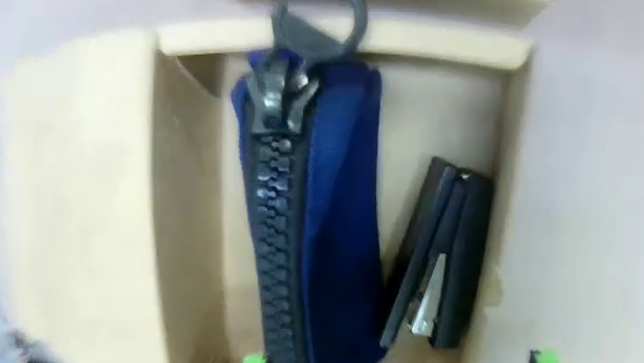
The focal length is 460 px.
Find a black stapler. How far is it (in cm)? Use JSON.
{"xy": [433, 281], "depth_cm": 28.6}
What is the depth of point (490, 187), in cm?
26.3
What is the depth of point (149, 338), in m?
0.259
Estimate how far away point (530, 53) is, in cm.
18.5
